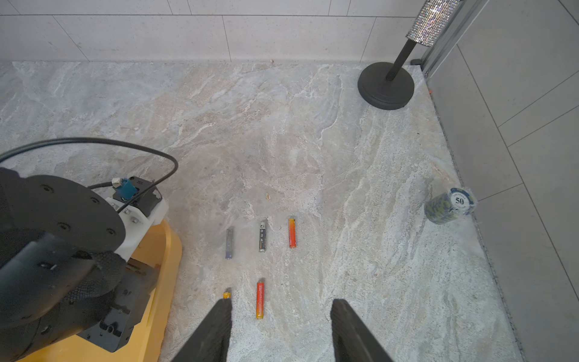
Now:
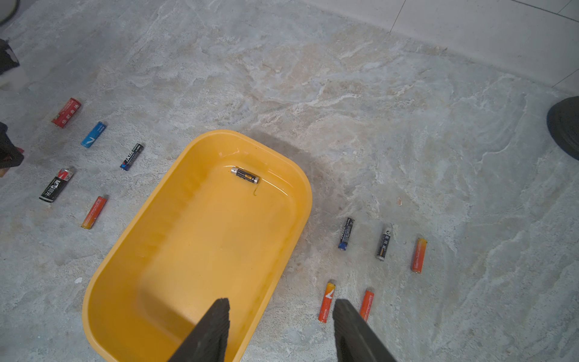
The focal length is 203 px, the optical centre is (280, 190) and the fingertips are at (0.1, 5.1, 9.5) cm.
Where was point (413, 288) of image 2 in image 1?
[295, 261]
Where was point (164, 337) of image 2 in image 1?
out of view
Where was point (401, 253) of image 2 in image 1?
[279, 238]
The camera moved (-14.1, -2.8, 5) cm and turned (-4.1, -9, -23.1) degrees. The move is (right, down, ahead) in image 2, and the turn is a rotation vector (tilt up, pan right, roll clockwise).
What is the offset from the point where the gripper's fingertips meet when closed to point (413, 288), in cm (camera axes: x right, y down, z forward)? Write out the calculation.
In image 1: (295, 261)
Lens distortion: small
Without the rotation = (295, 261) rotated by (4.1, 9, 23.1) degrees = (300, 253)
Disparity in x = 300 − 413 = -113 px
Pixels from centre = 300 − 280 = 20 px
Depth = (focal length × move right − pixels from centre × move ahead) / disparity = (203 × (-14.1) − 20 × 5) / (-113) = (-2862.3 − 100) / (-113) = -2962.3 / (-113) = 26.2 cm
Right of the camera ≈ 17.1 cm
Down from the camera ≈ 11.7 cm
From the fingertips = (right, down, depth) − fingertips = (17.1, 11.7, 26.2) − (0.1, 5.1, 9.5) = (17.0, 6.6, 16.7) cm
Is that point where the fingertips would close? no
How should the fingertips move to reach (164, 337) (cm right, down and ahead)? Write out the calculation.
In image 1: out of view, so can't triangulate
Depth ≈ 24.3 cm
Right of the camera ≈ -13.9 cm
Down from the camera ≈ 16.3 cm
From the fingertips = (right, down, depth) − fingertips = (-13.9, 16.3, 24.3) − (0.1, 5.1, 9.5) = (-14.0, 11.2, 14.8) cm
Is that point where the fingertips would close? no
